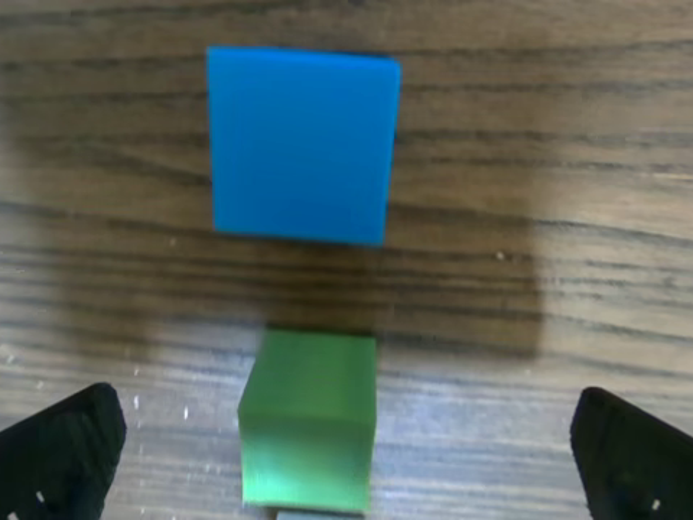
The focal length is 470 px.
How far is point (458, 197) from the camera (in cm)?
9.9
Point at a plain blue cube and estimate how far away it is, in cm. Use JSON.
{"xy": [305, 145], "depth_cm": 6.8}
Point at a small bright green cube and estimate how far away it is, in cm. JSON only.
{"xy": [309, 423], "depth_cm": 9.0}
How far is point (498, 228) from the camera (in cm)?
10.1
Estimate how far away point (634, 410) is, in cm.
8.3
